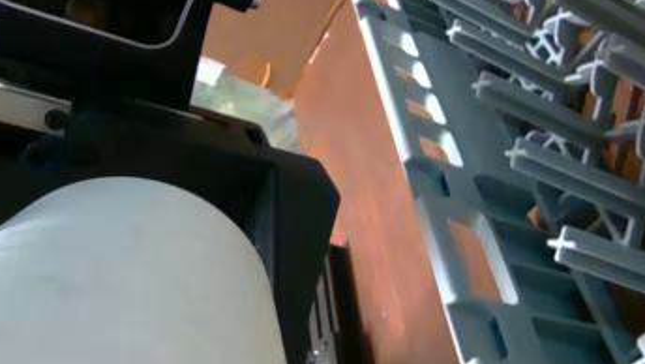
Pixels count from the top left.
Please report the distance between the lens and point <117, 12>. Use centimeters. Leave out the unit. 13.7
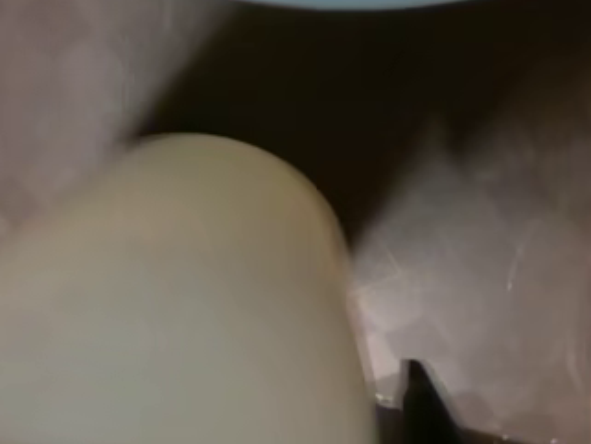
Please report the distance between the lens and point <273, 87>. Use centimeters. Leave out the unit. 11.7
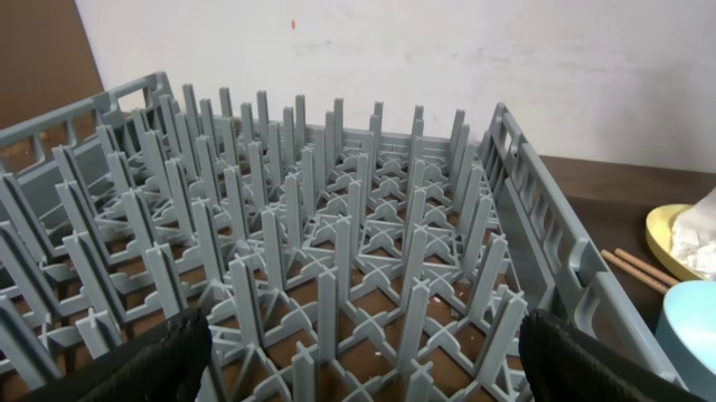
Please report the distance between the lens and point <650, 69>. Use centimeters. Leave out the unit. 50.5
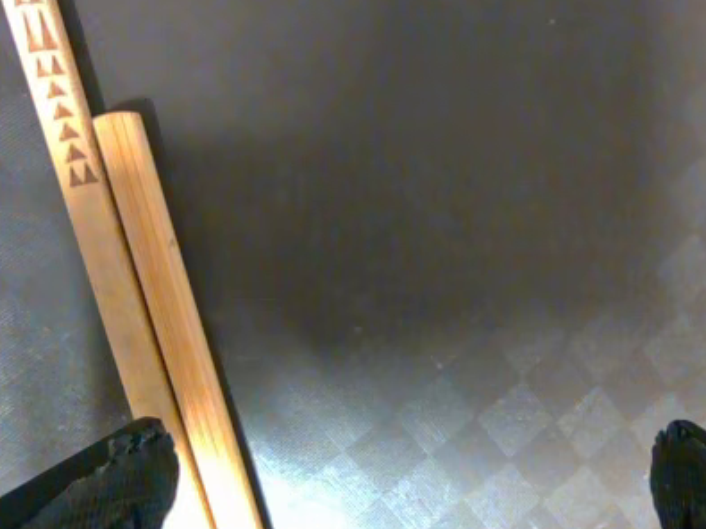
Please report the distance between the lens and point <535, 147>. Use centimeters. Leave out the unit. 11.5
